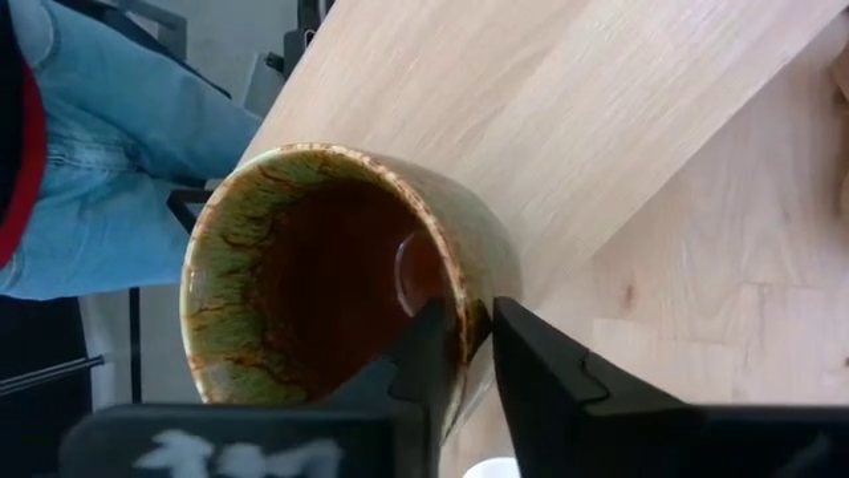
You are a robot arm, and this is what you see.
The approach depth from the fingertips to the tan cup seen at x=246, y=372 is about 26 millimetres.
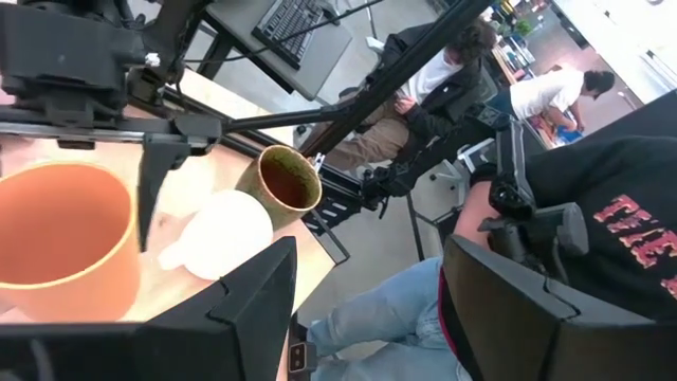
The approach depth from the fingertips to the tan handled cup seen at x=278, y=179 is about 389 millimetres.
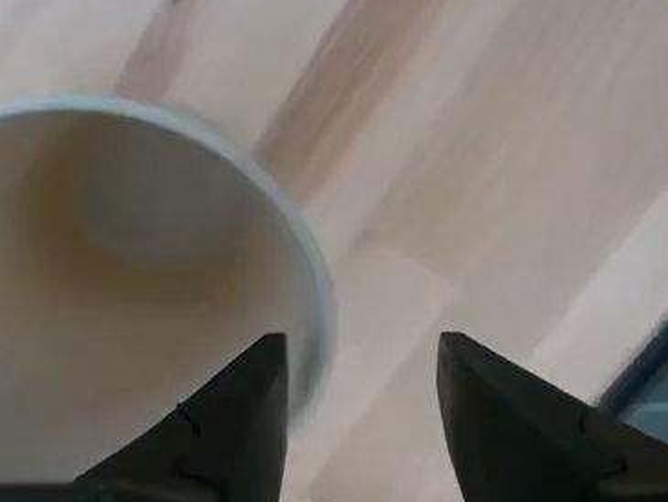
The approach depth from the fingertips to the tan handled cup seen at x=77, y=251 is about 84 millimetres.
